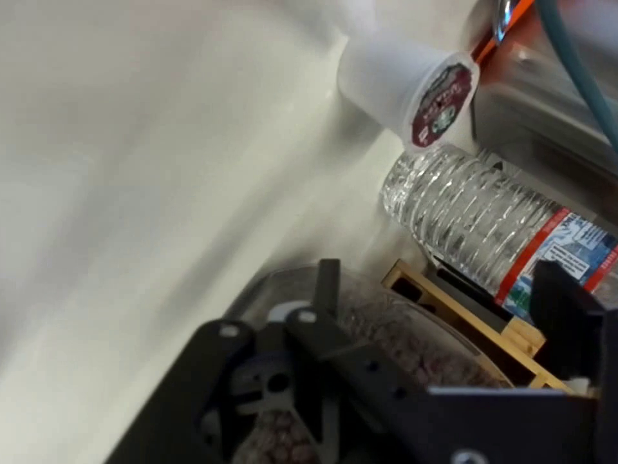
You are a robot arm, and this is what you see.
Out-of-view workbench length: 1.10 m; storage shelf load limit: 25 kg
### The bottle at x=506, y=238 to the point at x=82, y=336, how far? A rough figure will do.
Roughly 22 cm

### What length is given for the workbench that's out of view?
1.10 m

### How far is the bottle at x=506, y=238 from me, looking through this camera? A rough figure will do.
Roughly 27 cm

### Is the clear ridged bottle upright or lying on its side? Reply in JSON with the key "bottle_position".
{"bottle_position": "lying on its side"}

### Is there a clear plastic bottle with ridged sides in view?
Yes, a clear ridged plastic bottle is on the right.

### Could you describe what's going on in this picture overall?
A black gripper reaches in from the bottom of the view over a pale, smooth surface. Around it are a clear container of small brownish pieces, a wooden frame-like object and a clear plastic bottle with a red, white and blue label. A small white cup with a dark red lid sits near the top, close to a metallic object and a teal cable.

